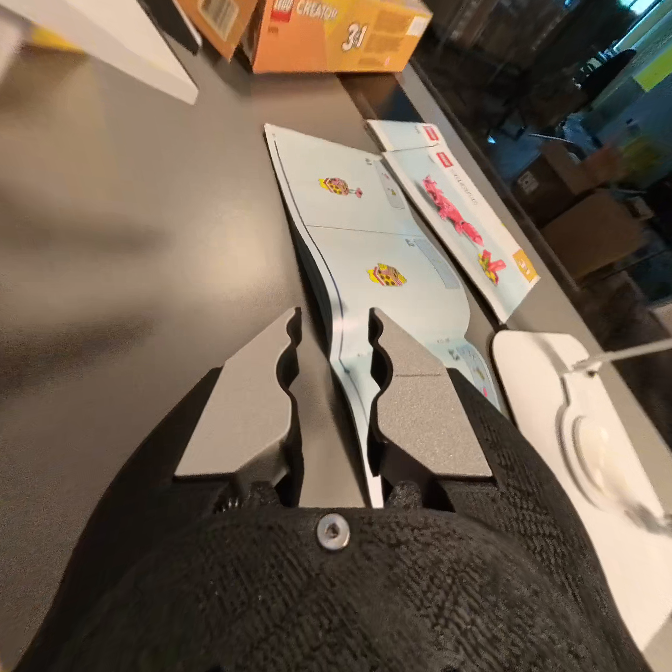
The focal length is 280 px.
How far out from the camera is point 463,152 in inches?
14.87

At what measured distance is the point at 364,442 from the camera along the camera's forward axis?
14.9cm

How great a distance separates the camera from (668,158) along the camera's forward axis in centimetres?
300.4

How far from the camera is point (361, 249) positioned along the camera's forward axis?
0.657 feet

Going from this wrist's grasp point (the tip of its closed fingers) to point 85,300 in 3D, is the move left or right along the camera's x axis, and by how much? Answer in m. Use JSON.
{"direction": "left", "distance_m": 0.110}

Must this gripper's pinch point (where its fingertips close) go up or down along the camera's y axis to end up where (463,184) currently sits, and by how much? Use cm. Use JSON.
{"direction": "up", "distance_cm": 16.3}

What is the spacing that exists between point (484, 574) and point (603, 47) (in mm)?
3963

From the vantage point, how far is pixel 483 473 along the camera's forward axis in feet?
0.21

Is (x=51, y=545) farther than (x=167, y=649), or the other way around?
(x=51, y=545)

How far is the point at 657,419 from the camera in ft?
6.20

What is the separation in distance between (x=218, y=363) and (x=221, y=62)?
249 millimetres

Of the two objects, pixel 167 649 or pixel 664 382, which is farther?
pixel 664 382

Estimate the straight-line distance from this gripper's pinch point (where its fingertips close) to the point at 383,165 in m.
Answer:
0.20

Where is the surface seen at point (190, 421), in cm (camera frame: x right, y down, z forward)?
(-3.9, 2.3, 7.6)

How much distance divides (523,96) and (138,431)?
411.2 cm

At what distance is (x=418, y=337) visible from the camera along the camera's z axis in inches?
7.91

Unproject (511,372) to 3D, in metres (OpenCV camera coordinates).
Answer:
(0.147, 0.031, 0.236)

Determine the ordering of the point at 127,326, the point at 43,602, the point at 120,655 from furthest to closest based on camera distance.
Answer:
the point at 127,326 > the point at 43,602 > the point at 120,655

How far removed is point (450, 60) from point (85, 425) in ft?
13.47

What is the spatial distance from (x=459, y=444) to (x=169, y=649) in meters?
0.06

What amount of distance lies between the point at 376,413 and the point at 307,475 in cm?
7.9

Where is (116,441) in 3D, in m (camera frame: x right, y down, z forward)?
(-0.086, 0.042, 0.111)

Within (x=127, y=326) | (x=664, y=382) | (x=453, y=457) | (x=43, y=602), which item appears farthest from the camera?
(x=664, y=382)

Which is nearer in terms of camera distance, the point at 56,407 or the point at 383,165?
the point at 56,407

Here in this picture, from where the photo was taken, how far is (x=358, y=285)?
0.584 feet

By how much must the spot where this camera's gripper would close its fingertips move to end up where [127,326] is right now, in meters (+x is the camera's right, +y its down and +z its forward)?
(-0.094, 0.009, -0.026)

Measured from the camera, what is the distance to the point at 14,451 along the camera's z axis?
0.320 feet
